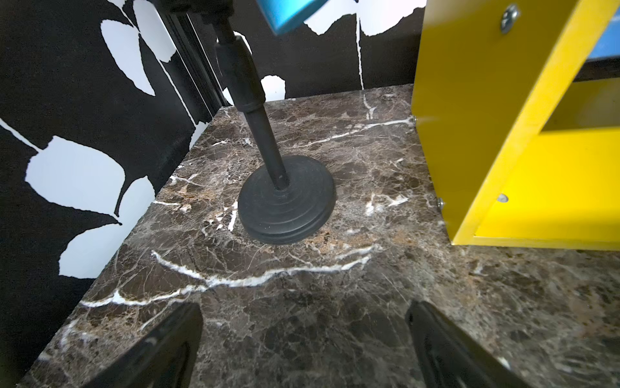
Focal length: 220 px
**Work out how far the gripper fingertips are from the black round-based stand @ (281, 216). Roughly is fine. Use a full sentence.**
Right now, the black round-based stand @ (281, 216) is 5 inches from the gripper tips.

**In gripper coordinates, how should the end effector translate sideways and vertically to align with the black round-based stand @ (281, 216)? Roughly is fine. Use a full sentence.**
To center the black round-based stand @ (281, 216) on the tool axis, the gripper moves 1 inch left and 1 inch down.

